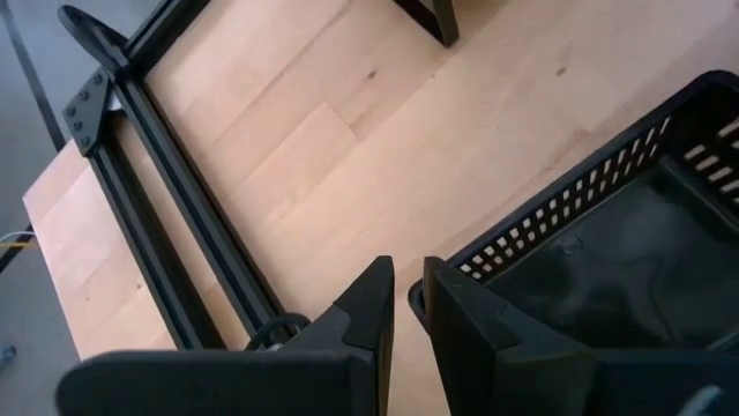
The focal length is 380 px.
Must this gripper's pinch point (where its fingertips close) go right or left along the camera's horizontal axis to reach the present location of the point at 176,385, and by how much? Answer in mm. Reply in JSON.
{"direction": "left", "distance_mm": 29}

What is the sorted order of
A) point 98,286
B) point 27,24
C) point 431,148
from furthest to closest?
point 27,24
point 98,286
point 431,148

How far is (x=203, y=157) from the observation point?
0.300 m

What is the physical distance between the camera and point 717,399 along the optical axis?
0.117 feet

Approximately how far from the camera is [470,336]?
0.067 metres

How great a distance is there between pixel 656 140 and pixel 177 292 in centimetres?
30.5

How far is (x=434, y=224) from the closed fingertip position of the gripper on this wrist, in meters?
0.112

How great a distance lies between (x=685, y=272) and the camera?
0.551 feet

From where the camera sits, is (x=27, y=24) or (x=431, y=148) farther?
(x=27, y=24)

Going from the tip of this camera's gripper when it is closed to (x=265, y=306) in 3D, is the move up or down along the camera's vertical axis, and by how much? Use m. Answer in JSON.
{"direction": "down", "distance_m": 0.042}

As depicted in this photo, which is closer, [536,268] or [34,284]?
[536,268]

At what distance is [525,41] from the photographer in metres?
0.220

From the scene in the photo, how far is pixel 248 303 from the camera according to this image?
246 mm

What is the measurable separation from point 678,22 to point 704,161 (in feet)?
0.264

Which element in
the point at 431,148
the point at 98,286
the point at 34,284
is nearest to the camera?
the point at 431,148

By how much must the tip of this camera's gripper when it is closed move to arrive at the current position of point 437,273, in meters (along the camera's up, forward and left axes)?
(0.004, -0.017, -0.006)

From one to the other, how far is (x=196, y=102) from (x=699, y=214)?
1.127 feet

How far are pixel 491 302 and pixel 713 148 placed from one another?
156 millimetres

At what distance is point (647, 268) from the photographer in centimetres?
17.3

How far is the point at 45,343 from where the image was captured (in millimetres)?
1477

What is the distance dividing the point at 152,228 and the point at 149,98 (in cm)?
12.0

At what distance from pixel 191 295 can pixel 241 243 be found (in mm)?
59

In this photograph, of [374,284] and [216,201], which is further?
[216,201]

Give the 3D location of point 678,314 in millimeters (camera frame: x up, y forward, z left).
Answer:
(-46, 167, -138)

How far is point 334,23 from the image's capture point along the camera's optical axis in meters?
0.275

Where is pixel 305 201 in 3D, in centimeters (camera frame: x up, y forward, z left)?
(0.7, 25.1, 4.5)

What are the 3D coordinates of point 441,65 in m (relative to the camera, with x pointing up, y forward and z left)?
(0.091, 0.233, -0.043)
